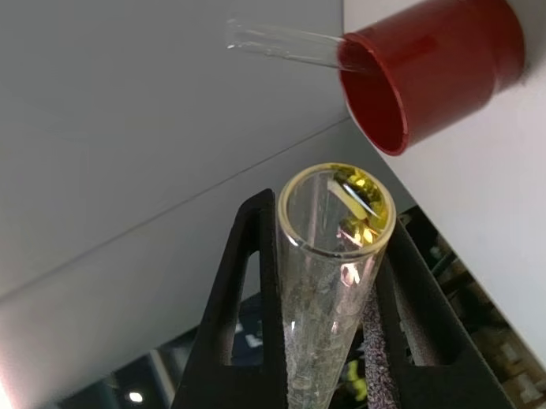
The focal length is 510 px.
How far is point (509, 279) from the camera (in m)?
0.461
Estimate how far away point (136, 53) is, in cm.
43.7
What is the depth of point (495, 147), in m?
0.383
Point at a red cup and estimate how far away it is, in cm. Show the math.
Location: (439, 55)
Edges: (348, 104), (520, 30)
Apparent size = sqrt((520 - 348)**2 + (104 - 30)**2) = 187 px
Physical size ~ 11.5 cm
Distance = focal length * physical size / apparent size = 510 * 11.5 / 187 = 31.4 cm
